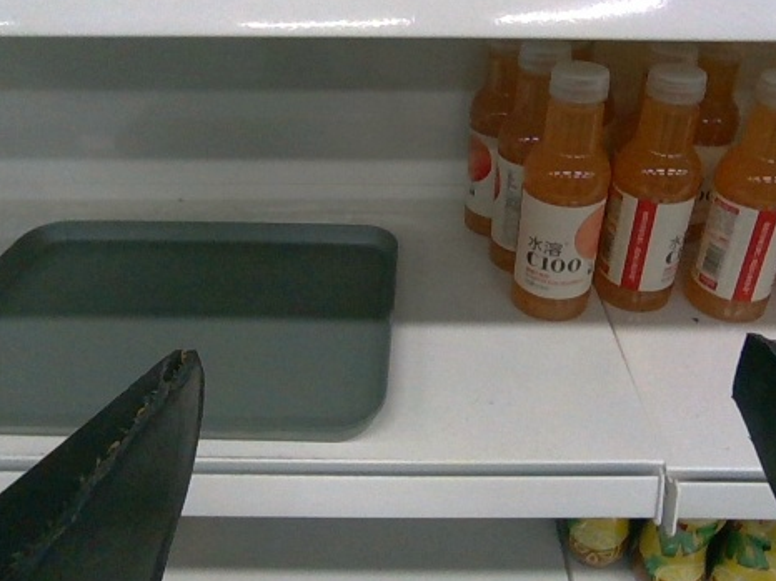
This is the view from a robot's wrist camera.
Compared with the white metal store shelf board seen at (512, 417), which side is the tray seen at (270, 347) on in the image, left or right? Left
which way vertically in the image should the gripper go to move toward the white metal store shelf board seen at (512, 417), down or up? Down
